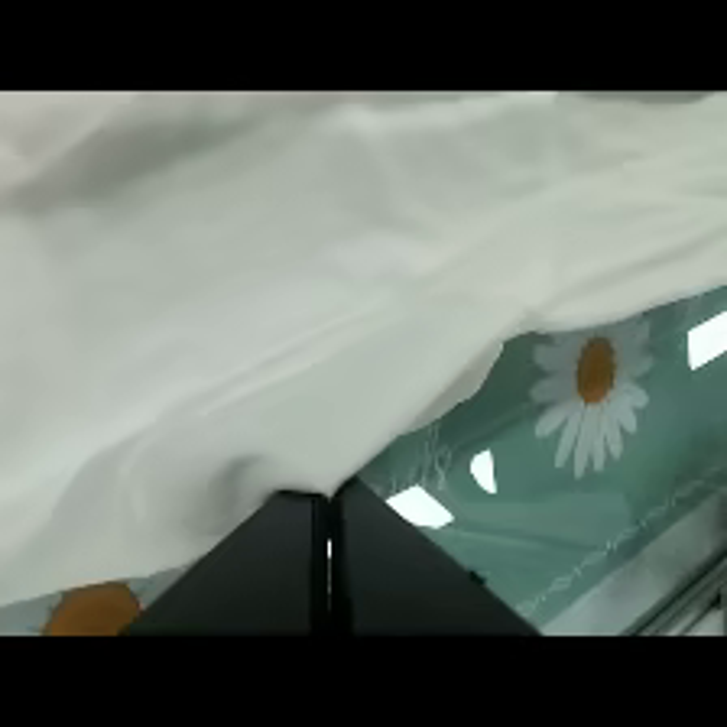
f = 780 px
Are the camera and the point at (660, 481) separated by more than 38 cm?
yes
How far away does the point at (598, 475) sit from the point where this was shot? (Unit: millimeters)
481 mm
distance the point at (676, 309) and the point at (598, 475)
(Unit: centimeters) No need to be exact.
13 cm
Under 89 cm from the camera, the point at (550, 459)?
yes
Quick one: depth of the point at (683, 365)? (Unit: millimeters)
527 mm
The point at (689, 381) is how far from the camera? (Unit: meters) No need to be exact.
0.54 m
